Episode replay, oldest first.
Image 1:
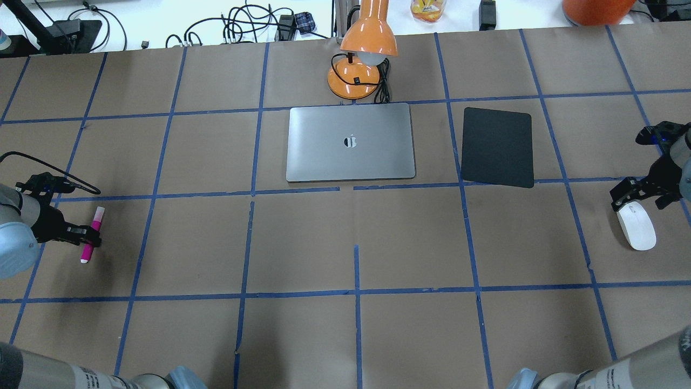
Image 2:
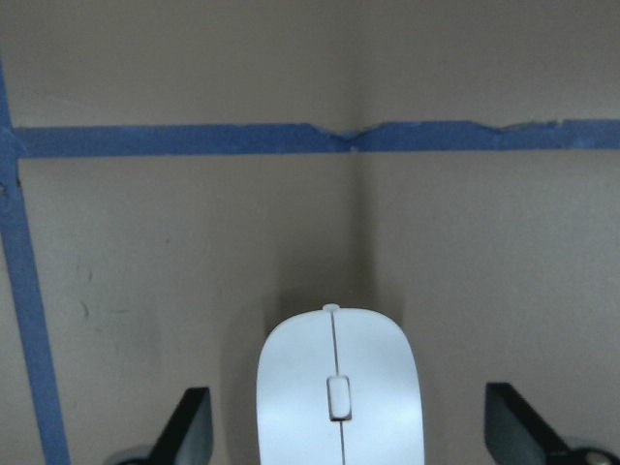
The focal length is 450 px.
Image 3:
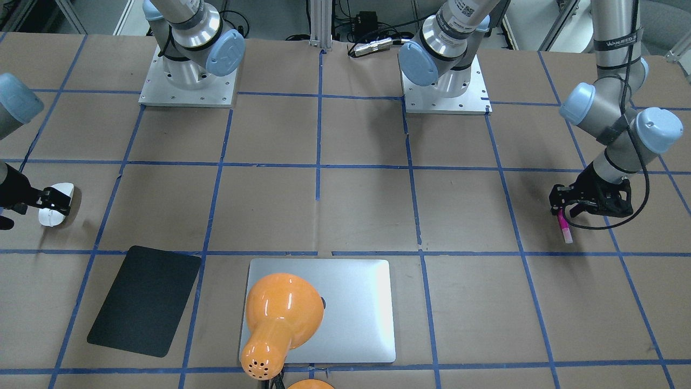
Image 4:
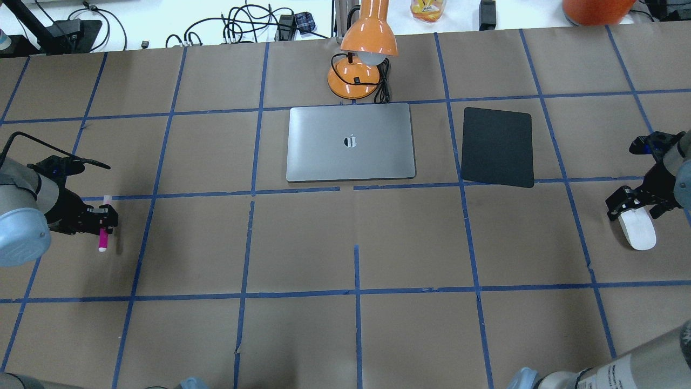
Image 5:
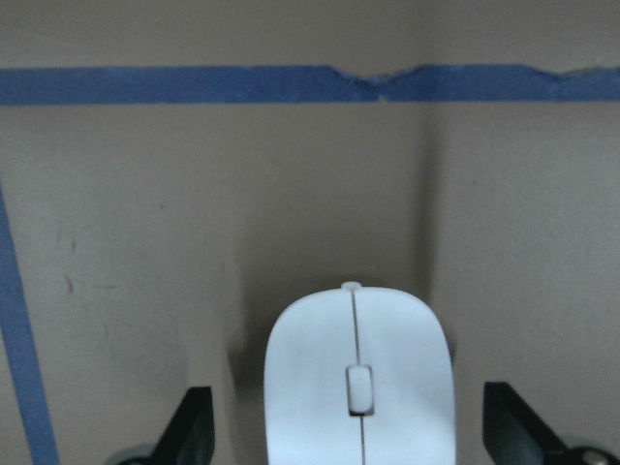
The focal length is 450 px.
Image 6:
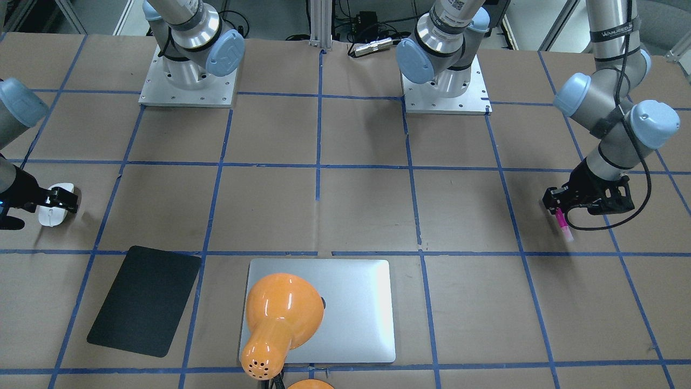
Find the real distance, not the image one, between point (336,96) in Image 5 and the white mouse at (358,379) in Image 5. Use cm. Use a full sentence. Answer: The real-world distance between point (336,96) in Image 5 and the white mouse at (358,379) in Image 5 is approximately 8.1 centimeters.
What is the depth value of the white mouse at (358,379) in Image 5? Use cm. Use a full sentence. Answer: The white mouse at (358,379) in Image 5 appears at a camera distance of 13.0 centimeters.
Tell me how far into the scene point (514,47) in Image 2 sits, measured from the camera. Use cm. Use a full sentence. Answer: From the lens, point (514,47) in Image 2 is about 14.7 centimeters away.
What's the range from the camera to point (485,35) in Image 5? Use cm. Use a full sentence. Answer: The range from the camera to point (485,35) in Image 5 is 12.4 centimeters.
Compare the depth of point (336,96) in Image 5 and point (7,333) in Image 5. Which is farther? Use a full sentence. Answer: Between point (336,96) in Image 5 and point (7,333) in Image 5, the one lying at greater depth is point (7,333) in Image 5.
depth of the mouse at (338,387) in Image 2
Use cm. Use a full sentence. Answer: Relative to the camera, the mouse at (338,387) in Image 2 sits at a depth of 15.1 centimeters.
